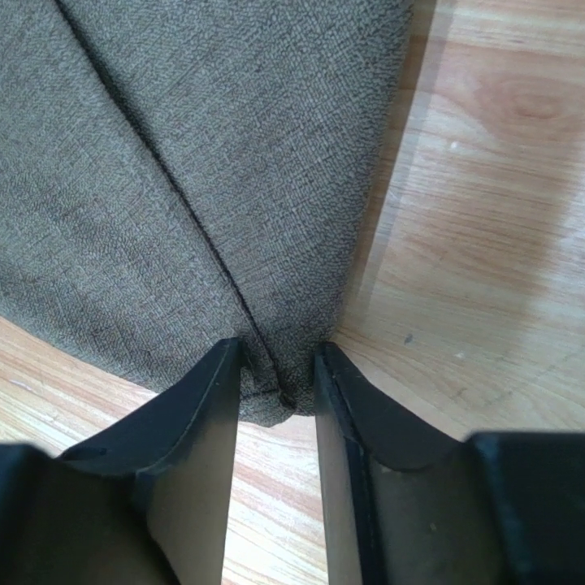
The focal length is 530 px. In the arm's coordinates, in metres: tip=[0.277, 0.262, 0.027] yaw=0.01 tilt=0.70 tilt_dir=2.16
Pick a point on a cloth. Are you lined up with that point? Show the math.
Cloth: at (137, 139)
Spot straight below the gripper: (279, 346)
Gap right in the picture ≈ -0.046 m
Gap up in the picture ≈ 0.057 m
Picture right, in the arm's axes = (cos(yaw), sin(yaw)) = (cos(0.01), sin(0.01)) = (1.000, 0.010)
Picture up, in the arm's axes = (-sin(yaw), cos(yaw)) = (-0.010, 1.000)
Move = gap right * picture right + gap up * picture up = -0.046 * (1.000, 0.010) + 0.057 * (-0.010, 1.000) = (-0.047, 0.057) m
Target = tip + move = (0.277, 0.262) + (-0.047, 0.057) = (0.230, 0.319) m
Length of the move = sqrt((-0.047)^2 + 0.057^2) = 0.074 m
Lined up (within 0.02 m)? 0.074 >= 0.02, so no
